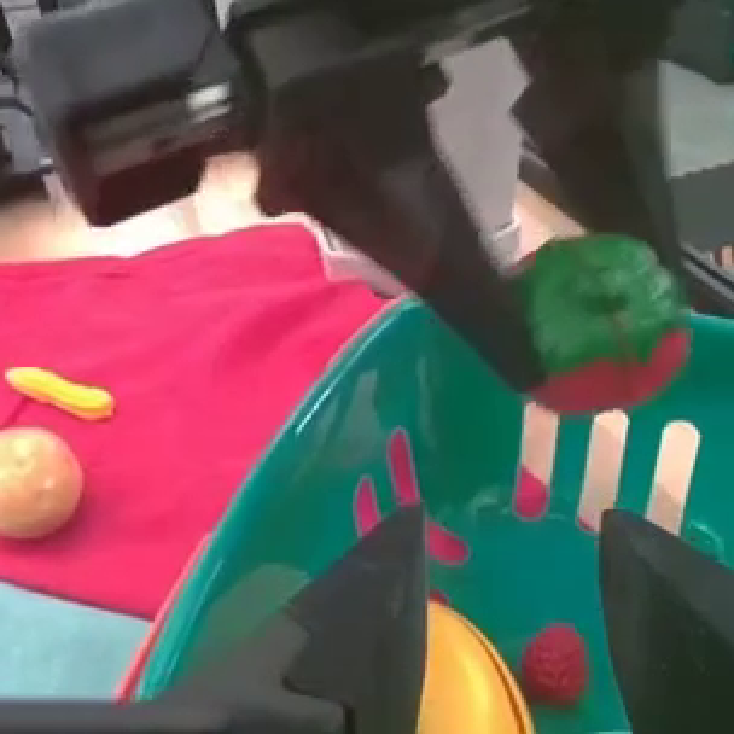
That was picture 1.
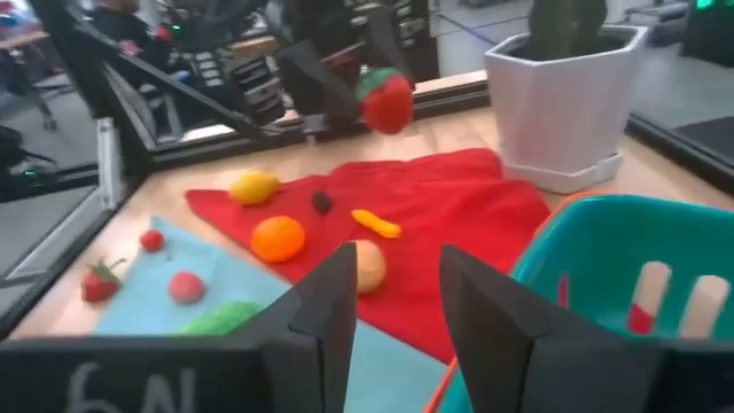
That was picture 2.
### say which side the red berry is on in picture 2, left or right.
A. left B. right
A

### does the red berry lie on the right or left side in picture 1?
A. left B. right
B

